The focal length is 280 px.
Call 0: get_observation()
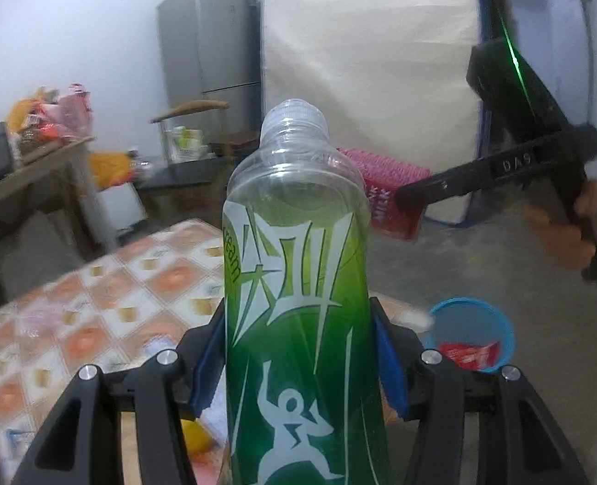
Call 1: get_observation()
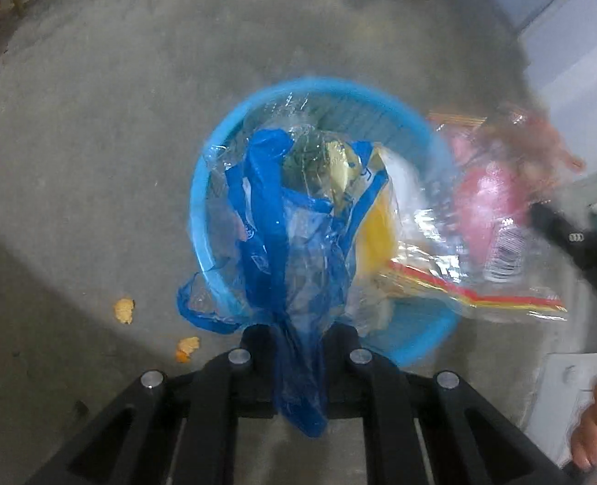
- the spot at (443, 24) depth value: 77 cm
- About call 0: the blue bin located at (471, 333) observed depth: 68 cm
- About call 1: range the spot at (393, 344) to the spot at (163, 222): 34 cm
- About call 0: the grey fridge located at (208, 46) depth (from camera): 152 cm
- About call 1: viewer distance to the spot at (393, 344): 21 cm
